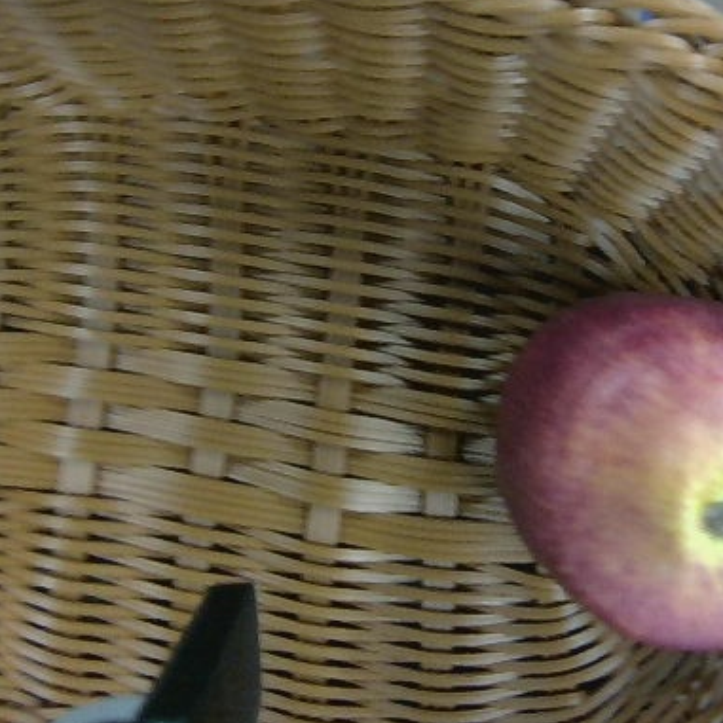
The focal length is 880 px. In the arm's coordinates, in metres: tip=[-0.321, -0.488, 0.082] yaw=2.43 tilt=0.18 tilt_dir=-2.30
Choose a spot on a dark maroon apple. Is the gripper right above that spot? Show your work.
Dark maroon apple: at (689, 465)
Spot straight below the gripper: (504, 523)
Gap right in the picture ≈ 0.033 m
Gap up in the picture ≈ 0.023 m
Picture right, in the arm's axes = (cos(yaw), sin(yaw)) = (cos(2.43), sin(2.43)) = (-0.757, 0.653)
Picture up, in the arm's axes = (-sin(yaw), cos(yaw)) = (-0.653, -0.757)
Move = gap right * picture right + gap up * picture up = 0.033 * (-0.757, 0.653) + 0.023 * (-0.653, -0.757) = (-0.040, 0.004) m
New position = tip + move = (-0.321, -0.488) + (-0.040, 0.004) = (-0.361, -0.484) m
Distance to move = sqrt((-0.040)^2 + 0.004^2) = 0.040 m
Lined up (within 0.02 m)? 0.040 >= 0.02, so no
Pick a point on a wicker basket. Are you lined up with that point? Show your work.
Wicker basket: at (226, 185)
Spot straight below the gripper: (504, 523)
Gap right in the picture ≈ -0.070 m
Gap up in the picture ≈ 0.090 m
Picture right, in the arm's axes = (cos(yaw), sin(yaw)) = (cos(2.43), sin(2.43)) = (-0.757, 0.653)
Picture up, in the arm's axes = (-sin(yaw), cos(yaw)) = (-0.653, -0.757)
Move = gap right * picture right + gap up * picture up = -0.070 * (-0.757, 0.653) + 0.090 * (-0.653, -0.757) = (-0.006, -0.114) m
New position = tip + move = (-0.321, -0.488) + (-0.006, -0.114) = (-0.327, -0.602) m
Distance to move = sqrt((-0.006)^2 + (-0.114)^2) = 0.114 m
Lined up (within 0.02 m)? 0.114 >= 0.02, so no
